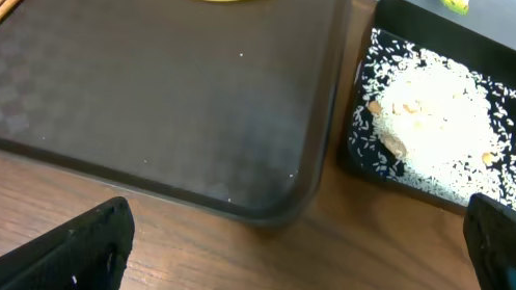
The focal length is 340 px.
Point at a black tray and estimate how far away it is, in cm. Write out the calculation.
Location: (157, 88)
Edges: (1, 24), (338, 74)
Size in the image = √((338 - 1)² + (74 - 24)²) = 341 px
Physical size ≈ 28.4 cm
Distance from the camera = focal length · physical size / size in the image = 340 · 28.4 / 341 = 28.3 cm
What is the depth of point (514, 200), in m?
0.323
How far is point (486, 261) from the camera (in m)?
0.081
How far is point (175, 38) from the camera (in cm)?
29.8
